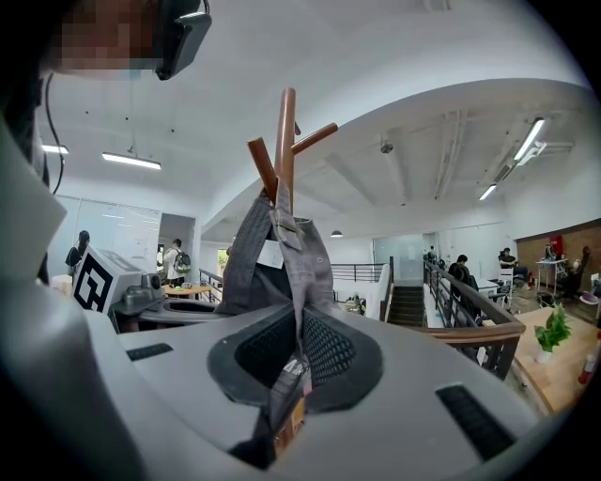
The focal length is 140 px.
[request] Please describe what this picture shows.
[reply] The picture shows a wide-angle view of a bright indoor workspace with white walls, in which a dark grey fabric item hangs from a wooden stand in front of a grey gripper, with a staircase, railings, a potted plant and several people in the background.
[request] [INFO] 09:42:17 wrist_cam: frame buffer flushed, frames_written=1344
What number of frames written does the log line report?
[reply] The log line reports 1344 frames written.
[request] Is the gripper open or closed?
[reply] The gripper appears to be closed on the dark grey fabric.
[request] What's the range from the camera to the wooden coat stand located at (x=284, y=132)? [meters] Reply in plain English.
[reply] 0.22 metres from the camera.
